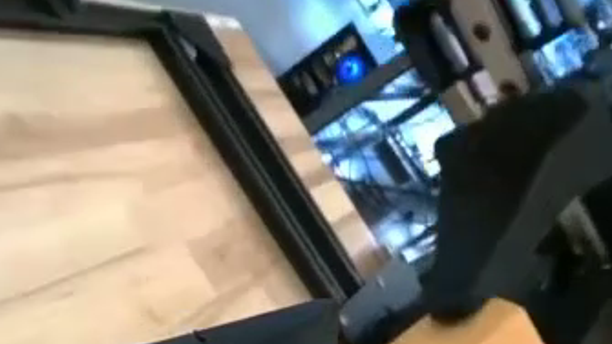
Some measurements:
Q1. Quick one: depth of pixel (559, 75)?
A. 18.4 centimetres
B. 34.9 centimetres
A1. A.

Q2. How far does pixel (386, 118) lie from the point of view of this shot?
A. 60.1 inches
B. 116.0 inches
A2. B.

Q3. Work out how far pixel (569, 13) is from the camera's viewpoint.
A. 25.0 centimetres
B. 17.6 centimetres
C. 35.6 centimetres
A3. B.

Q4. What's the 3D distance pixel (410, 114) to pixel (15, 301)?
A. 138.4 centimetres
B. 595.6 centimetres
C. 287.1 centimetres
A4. C.

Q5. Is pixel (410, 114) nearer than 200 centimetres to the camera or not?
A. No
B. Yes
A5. A.

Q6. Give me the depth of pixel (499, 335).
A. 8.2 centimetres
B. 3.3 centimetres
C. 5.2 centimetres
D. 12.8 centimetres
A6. D.

